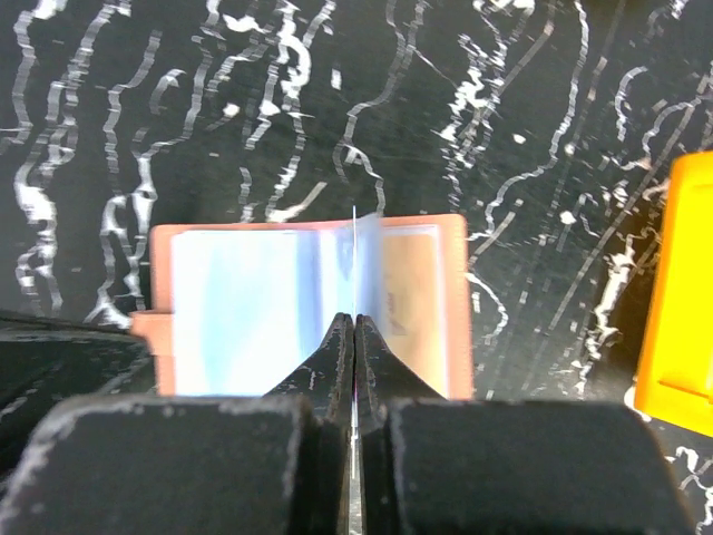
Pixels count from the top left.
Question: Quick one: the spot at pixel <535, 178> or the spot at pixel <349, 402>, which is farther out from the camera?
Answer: spot at pixel <535, 178>

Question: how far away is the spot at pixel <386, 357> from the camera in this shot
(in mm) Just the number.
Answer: 104

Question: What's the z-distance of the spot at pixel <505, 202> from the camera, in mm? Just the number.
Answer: 229

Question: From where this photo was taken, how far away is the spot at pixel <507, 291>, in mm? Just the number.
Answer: 228

